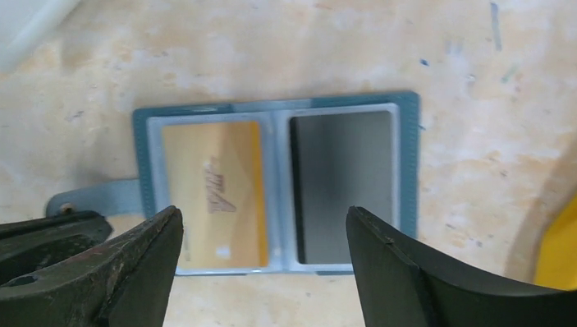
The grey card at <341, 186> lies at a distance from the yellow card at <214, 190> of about 7.0 cm.
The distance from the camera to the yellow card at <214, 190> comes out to 19.7 cm.
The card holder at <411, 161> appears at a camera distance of 19.8 cm.
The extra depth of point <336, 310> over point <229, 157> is 2.9 cm.
